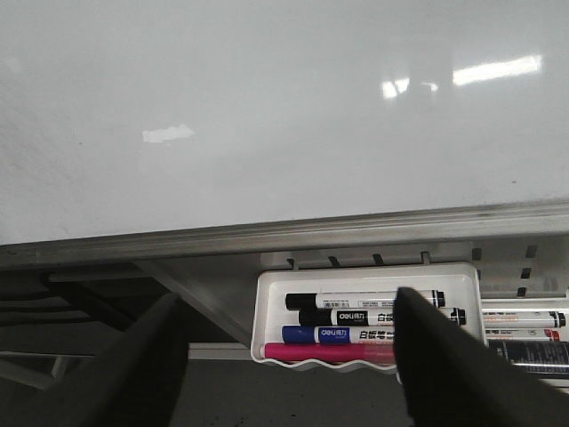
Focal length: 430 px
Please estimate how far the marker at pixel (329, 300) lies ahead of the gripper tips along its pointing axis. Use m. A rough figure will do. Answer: 0.25 m
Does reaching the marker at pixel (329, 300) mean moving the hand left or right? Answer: right
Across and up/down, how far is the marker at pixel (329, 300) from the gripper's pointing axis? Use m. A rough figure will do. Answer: right 0.04 m; down 0.15 m
